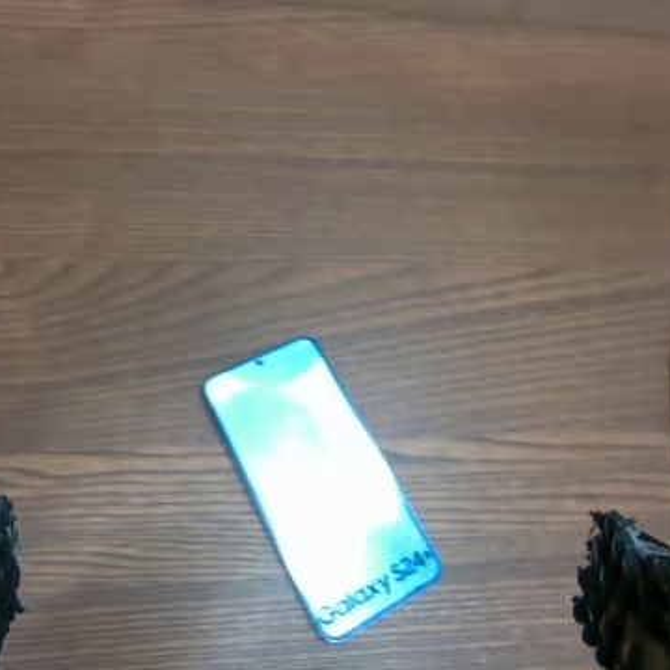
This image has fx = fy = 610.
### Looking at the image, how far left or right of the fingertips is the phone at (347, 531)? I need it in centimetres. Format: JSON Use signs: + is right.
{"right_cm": 2.1}

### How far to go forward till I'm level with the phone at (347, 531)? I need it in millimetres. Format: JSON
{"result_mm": 176}

